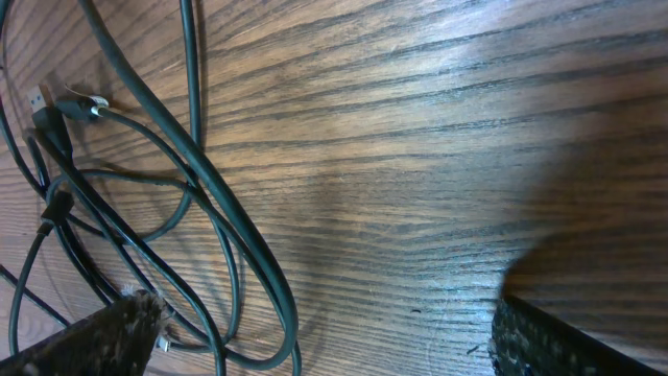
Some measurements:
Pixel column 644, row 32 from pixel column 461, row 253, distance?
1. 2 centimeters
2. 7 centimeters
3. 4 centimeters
2.
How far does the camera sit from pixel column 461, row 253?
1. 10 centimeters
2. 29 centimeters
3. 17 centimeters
1.
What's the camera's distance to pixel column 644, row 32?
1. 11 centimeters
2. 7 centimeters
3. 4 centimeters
2.
